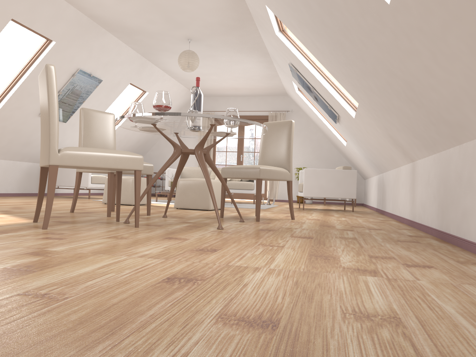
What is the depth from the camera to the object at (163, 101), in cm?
294.4
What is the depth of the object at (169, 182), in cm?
731.1
